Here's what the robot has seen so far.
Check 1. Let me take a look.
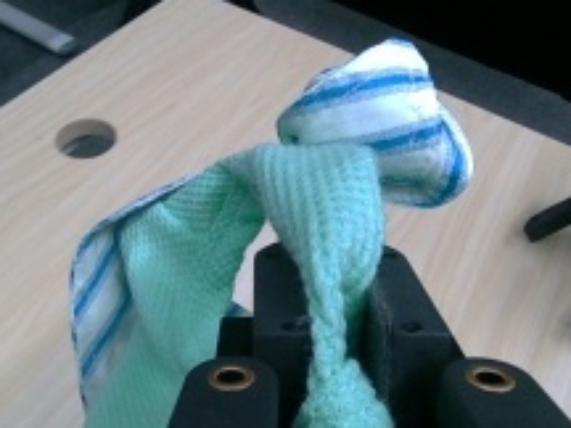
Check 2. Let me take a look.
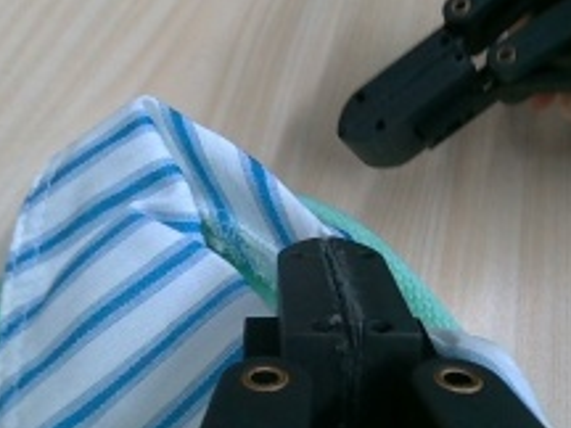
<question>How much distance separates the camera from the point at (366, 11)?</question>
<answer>The depth is 25.9cm.</answer>
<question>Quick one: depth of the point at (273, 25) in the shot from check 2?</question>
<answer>24.0cm from the camera.</answer>
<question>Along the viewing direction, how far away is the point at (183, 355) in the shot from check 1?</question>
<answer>The depth is 13.8cm.</answer>
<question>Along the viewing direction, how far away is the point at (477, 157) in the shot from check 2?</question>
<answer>I'd say 22.4cm.</answer>
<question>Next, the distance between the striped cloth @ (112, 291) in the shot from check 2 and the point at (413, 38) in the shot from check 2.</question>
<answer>Roughly 20.1cm.</answer>
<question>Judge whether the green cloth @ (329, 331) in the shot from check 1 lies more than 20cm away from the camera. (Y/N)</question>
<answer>N</answer>
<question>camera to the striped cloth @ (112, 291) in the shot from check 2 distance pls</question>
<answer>It's roughly 10.0cm from the lens.</answer>
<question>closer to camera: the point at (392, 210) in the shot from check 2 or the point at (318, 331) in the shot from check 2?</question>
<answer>The point at (318, 331) in the shot from check 2 sits closer.</answer>
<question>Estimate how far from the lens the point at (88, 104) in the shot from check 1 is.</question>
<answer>About 50.8cm.</answer>
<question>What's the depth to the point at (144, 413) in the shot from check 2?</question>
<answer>I'd say 9.5cm.</answer>
